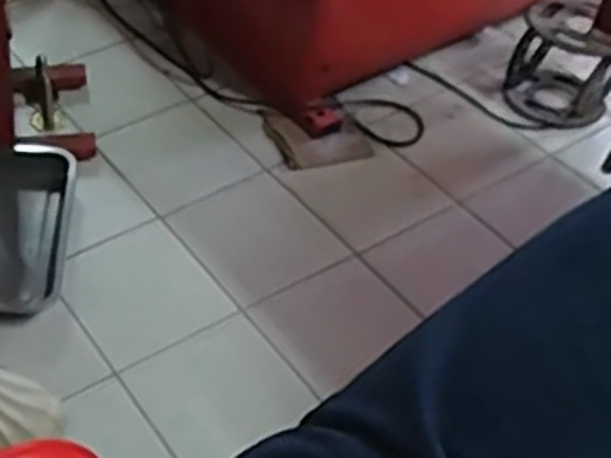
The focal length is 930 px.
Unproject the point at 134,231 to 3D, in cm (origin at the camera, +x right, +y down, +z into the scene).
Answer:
(-24.1, 0.5, 131.1)

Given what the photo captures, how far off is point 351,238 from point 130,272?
1.053ft

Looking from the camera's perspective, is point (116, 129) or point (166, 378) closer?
point (166, 378)

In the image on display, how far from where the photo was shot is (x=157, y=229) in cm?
132.5

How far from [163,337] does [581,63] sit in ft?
2.845

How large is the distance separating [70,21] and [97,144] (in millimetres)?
323

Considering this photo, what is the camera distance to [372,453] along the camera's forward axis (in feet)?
1.553

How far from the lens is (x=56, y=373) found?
113.9 cm

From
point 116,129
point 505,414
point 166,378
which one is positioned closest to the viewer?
point 505,414

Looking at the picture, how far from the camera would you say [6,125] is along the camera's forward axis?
4.591ft

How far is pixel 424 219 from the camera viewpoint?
4.639 feet

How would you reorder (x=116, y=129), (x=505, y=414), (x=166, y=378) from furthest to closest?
(x=116, y=129) → (x=166, y=378) → (x=505, y=414)

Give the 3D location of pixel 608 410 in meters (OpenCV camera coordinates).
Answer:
(0.128, 0.079, 0.472)

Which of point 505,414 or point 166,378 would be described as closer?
point 505,414

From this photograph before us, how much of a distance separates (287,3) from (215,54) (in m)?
0.158

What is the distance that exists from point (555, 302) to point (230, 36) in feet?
3.605

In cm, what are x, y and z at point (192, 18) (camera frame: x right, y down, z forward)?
(-18.7, -35.1, 153.9)

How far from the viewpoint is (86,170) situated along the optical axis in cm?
135.7

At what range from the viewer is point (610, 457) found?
1.542ft

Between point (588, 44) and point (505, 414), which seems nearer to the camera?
point (505, 414)

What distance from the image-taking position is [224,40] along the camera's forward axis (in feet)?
4.969

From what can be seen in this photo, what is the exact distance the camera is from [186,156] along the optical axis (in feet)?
4.721

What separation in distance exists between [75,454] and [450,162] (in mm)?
1064
